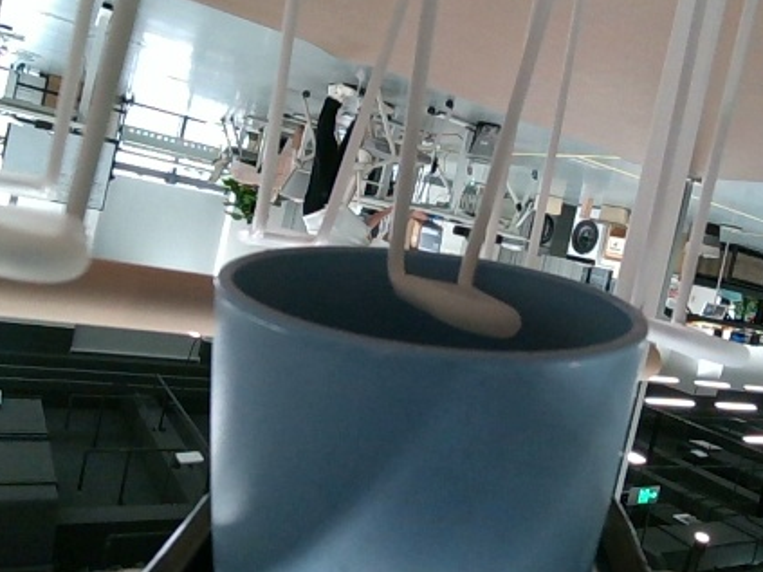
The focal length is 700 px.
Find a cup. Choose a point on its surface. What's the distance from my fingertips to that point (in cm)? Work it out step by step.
Where the fingertips would meet: pixel (412, 515), depth ≈ 16.4 cm
Cup: pixel (412, 470), depth ≈ 9.4 cm
Forward = object depth - fingertip depth = 9.4 - 16.4 = -7.0 cm
Right of the fingertips ≈ 0.4 cm
Down from the fingertips ≈ -3.3 cm
Distance = sqrt(forward^2 + right^2 + down^2) = sqrt((-7.0)^2 + 0.4^2 + (-3.3)^2) = 7.7 cm
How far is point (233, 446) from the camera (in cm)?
10.6
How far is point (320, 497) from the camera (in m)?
0.097
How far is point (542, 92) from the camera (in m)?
0.584
